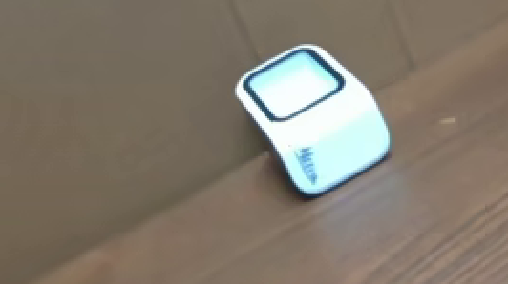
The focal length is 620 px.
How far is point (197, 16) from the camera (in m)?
0.58
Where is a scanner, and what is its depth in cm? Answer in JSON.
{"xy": [312, 122], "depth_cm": 49.8}
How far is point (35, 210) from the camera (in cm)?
62.8
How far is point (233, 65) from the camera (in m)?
0.61
